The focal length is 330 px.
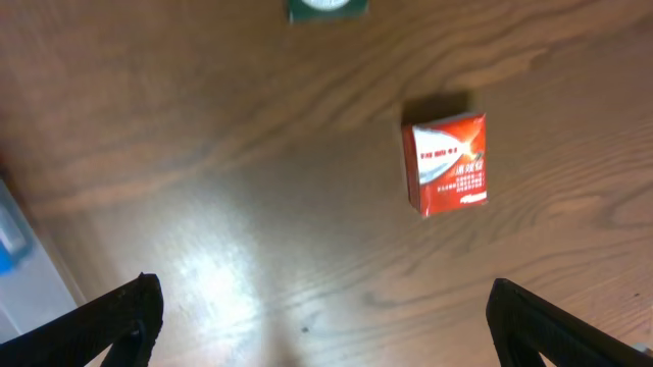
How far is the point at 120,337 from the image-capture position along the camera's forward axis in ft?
0.27

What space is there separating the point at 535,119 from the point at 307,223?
265mm

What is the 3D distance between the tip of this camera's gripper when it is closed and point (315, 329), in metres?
0.30

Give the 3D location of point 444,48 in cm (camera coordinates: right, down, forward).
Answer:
(11.3, -12.4, 30.6)

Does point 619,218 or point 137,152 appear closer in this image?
point 137,152

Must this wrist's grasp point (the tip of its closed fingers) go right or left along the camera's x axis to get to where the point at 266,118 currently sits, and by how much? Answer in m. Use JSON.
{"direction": "left", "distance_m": 0.050}

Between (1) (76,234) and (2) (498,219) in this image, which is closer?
(1) (76,234)

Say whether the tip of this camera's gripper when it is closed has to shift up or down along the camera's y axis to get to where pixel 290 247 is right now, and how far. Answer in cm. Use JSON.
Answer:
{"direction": "down", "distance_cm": 3.0}

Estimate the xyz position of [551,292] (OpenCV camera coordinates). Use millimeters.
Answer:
(299, 145, 430)

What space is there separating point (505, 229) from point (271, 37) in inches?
12.95

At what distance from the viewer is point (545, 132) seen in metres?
0.36

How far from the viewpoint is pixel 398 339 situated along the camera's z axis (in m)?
0.40

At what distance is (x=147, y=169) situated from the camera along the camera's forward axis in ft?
0.93

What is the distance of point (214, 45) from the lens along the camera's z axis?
0.27 m

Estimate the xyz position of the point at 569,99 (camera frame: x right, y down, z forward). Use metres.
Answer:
(0.264, -0.089, 0.351)

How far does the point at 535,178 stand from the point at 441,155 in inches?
6.04

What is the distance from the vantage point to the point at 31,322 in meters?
0.30

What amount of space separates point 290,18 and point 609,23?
1.073 ft

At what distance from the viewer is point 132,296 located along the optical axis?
0.08 m

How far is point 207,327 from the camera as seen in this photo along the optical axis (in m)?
0.34

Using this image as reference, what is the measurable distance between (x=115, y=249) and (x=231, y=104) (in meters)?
0.17

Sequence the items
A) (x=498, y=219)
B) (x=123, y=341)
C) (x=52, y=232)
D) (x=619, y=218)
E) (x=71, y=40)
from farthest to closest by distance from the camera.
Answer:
(x=619, y=218) > (x=498, y=219) > (x=52, y=232) > (x=71, y=40) > (x=123, y=341)

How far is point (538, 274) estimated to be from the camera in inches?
16.38

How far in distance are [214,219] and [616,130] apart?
0.45 meters

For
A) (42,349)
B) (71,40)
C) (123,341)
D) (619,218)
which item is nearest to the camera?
(42,349)

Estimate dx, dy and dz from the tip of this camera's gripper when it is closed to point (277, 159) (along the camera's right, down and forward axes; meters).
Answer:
(-0.042, -0.055, 0.209)

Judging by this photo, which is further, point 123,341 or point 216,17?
point 216,17
